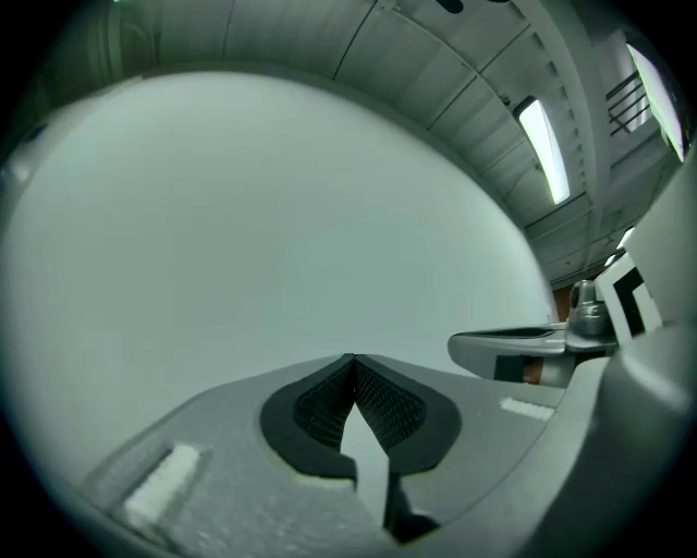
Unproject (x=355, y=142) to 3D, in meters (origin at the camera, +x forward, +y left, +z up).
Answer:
(0.400, -0.014, 0.392)

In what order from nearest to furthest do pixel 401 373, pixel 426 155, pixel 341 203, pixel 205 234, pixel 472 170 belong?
pixel 401 373
pixel 205 234
pixel 341 203
pixel 426 155
pixel 472 170

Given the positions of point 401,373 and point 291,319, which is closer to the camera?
point 401,373

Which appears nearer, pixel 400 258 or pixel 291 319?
pixel 291 319

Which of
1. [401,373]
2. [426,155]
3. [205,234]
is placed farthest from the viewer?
[426,155]

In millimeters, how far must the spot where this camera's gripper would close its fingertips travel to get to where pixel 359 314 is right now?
180

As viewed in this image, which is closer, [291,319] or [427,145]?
[291,319]

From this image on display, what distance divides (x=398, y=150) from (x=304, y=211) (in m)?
0.44

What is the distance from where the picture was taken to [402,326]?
1.035ft

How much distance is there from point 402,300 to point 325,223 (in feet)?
0.71

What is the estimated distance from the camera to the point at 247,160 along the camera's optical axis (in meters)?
0.27

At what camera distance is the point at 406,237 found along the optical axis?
1.219 ft

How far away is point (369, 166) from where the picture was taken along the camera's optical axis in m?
0.39

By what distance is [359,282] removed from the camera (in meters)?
0.30

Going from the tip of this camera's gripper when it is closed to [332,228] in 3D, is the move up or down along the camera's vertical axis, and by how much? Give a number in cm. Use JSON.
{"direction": "up", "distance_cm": 14.6}

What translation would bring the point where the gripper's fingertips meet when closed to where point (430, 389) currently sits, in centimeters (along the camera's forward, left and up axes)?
(-5.2, -2.6, 0.5)

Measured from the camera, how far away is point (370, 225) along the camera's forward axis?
1.121 feet

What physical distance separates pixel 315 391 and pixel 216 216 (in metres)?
0.31

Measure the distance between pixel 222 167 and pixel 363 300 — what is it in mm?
386

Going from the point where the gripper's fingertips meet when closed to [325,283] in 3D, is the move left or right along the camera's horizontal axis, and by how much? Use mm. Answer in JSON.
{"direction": "left", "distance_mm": 52}

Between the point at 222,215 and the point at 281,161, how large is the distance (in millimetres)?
171

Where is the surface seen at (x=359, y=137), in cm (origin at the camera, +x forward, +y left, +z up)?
(41.4, -2.8, 42.5)

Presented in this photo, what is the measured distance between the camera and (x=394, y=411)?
0.219ft

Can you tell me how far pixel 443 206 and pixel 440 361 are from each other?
464 millimetres

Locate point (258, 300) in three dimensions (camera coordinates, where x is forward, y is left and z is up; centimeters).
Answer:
(23.2, 14.2, -3.7)

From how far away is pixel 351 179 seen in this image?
353 millimetres

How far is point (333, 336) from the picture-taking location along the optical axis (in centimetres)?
26.4
